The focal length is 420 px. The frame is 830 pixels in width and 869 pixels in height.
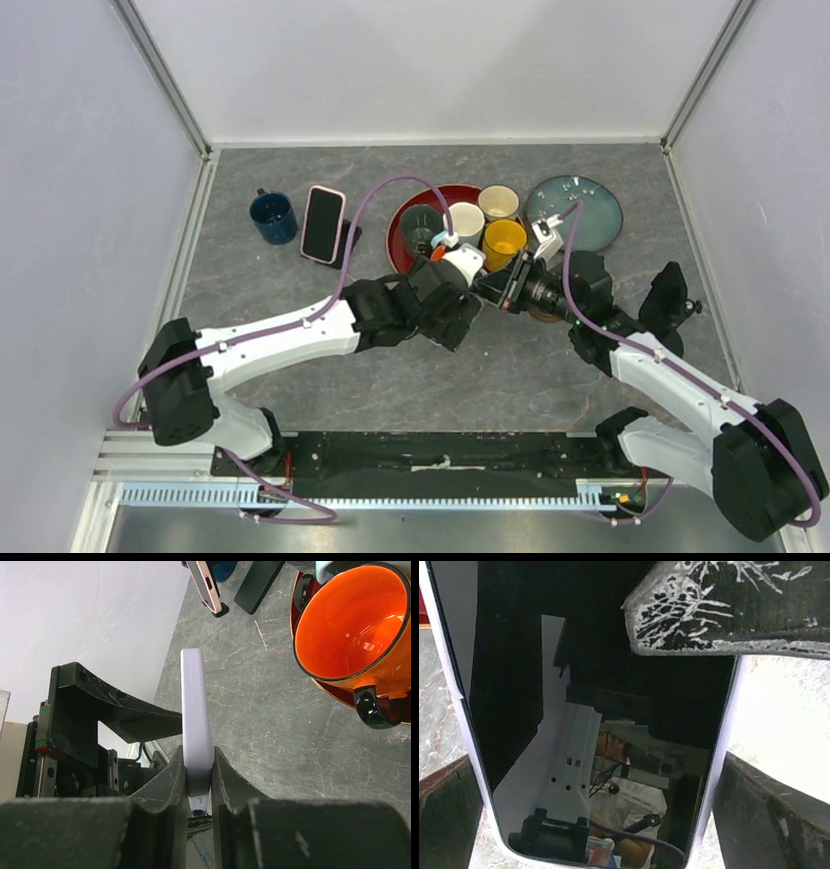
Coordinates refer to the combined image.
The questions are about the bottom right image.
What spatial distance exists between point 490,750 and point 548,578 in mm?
56

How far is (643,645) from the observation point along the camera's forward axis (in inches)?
3.40

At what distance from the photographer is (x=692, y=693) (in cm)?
10.5

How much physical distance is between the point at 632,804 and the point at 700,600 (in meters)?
0.073

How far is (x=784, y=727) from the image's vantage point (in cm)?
28.6

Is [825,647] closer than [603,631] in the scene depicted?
Yes

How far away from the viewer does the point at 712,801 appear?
0.412ft

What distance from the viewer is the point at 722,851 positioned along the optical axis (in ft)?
0.442

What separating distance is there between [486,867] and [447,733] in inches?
4.04

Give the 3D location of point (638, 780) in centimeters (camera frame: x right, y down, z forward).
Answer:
(0.4, 2.0, 12.6)

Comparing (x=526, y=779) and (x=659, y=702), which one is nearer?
(x=659, y=702)

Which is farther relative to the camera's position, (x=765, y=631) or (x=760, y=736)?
(x=760, y=736)

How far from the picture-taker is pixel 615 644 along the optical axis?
0.100 metres

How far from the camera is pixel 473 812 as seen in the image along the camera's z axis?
133 millimetres

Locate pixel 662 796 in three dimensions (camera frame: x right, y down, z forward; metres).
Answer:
(0.011, 0.025, 0.127)

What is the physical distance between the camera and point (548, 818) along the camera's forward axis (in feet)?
0.455

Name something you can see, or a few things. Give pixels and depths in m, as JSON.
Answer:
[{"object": "dark screen", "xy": [596, 664], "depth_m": 0.104}]

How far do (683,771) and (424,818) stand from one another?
0.070 m
